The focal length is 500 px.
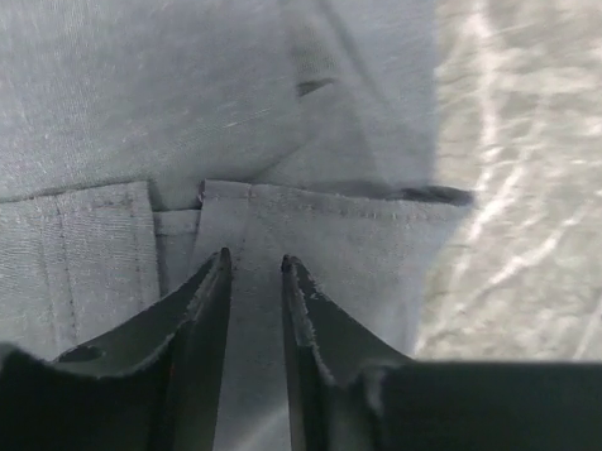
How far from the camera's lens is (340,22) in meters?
0.173

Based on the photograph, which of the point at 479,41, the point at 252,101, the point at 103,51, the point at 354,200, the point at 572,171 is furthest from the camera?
the point at 572,171

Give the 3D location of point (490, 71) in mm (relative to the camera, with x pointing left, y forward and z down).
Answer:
(-78, 205, -64)

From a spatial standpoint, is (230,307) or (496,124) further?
(496,124)

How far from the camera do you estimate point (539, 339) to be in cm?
26.2

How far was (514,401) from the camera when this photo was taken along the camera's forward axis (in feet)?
0.109

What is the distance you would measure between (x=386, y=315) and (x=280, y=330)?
0.048 m

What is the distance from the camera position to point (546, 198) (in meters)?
0.238

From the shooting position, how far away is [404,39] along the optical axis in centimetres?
18.5

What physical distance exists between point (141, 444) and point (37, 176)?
0.092m

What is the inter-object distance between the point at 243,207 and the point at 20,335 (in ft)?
0.253

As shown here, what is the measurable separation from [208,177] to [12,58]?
64 mm

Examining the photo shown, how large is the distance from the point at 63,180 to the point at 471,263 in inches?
6.83

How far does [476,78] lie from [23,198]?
0.173 m

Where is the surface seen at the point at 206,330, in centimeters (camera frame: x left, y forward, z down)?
(2.4, 12.4, 2.6)

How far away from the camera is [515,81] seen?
212 mm

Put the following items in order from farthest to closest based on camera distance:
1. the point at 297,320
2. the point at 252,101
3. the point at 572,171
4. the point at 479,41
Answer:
the point at 572,171
the point at 479,41
the point at 252,101
the point at 297,320

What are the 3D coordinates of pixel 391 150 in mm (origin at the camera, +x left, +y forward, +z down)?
(-35, 192, -29)

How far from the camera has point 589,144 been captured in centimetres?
24.0

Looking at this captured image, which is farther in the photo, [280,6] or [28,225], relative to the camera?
[280,6]

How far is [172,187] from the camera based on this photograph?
6.07 inches

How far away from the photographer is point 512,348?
0.838ft

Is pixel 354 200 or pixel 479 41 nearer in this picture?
pixel 354 200
